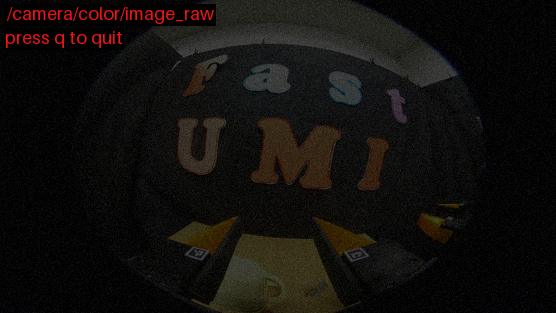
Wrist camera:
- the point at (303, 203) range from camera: 65 cm.
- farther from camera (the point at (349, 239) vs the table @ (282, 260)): The table @ (282, 260).
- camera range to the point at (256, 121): 61 cm.
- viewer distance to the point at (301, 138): 60 cm.
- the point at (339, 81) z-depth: 60 cm.
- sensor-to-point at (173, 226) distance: 64 cm.
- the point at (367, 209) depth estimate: 66 cm.
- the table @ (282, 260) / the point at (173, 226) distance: 75 cm.
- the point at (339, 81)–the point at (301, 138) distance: 45 cm.
